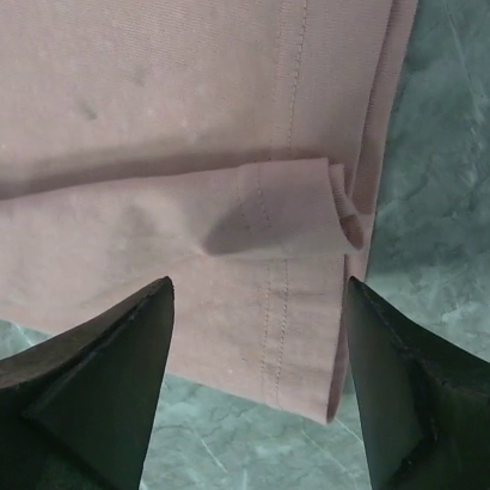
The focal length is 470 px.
Please say distance from gripper finger tip until the pink cloth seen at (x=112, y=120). Answer: 71 mm.
